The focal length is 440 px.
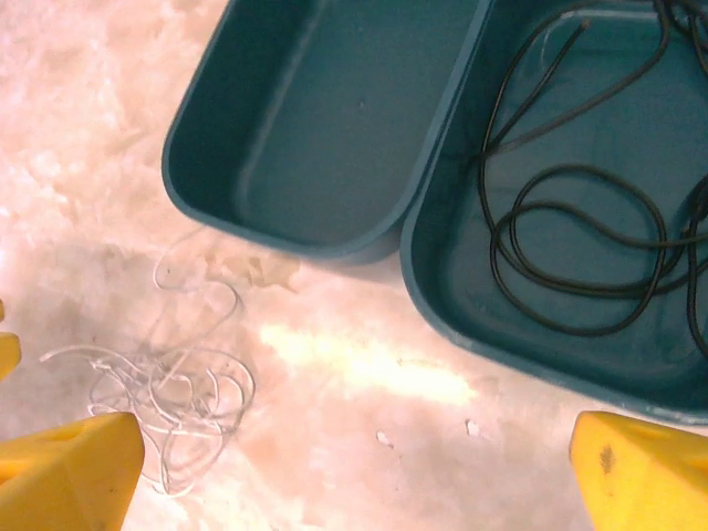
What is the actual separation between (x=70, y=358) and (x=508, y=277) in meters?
0.323

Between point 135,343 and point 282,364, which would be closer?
point 282,364

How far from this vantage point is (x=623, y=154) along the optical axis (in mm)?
245

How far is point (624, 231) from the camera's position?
23.6 centimetres

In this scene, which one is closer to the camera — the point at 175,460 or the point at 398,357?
the point at 398,357

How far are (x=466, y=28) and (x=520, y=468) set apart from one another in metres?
0.273

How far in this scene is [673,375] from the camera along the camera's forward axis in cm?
21.1

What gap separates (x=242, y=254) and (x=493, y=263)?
169 millimetres

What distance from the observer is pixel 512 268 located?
249 millimetres

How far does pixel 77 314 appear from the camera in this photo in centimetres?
33.9

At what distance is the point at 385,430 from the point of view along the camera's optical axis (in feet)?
0.824

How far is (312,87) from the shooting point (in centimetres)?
31.8

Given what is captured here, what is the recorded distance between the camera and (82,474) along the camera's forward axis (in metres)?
0.074

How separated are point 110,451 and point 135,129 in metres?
0.353

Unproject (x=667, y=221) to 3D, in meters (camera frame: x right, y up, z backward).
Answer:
(0.168, 0.026, -0.230)

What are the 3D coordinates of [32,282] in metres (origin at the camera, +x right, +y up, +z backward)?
(-0.270, -0.010, -0.361)

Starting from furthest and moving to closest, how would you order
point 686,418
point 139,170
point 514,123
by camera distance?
1. point 139,170
2. point 514,123
3. point 686,418
